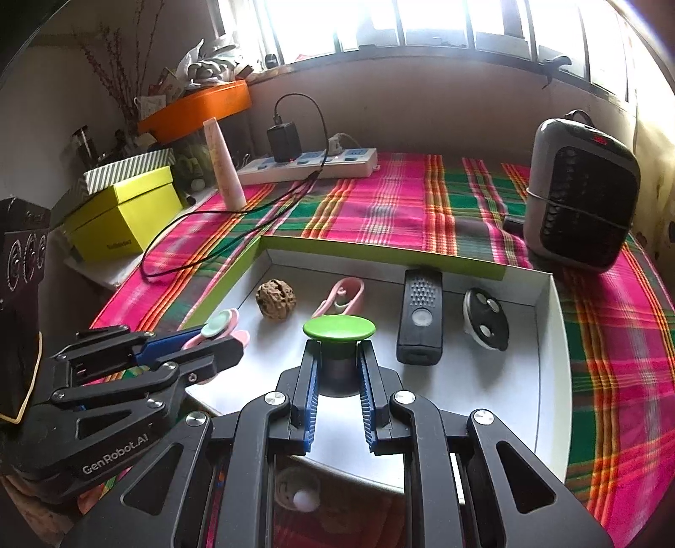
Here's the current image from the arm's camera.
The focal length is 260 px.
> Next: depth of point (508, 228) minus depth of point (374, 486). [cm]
14.3 cm
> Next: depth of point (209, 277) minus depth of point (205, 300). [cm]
7.9 cm
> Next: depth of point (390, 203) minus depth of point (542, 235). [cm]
12.4 cm
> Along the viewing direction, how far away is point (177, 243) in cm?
33.0 cm
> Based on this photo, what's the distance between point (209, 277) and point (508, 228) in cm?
32.4 cm
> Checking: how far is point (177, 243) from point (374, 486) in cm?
37.9 cm
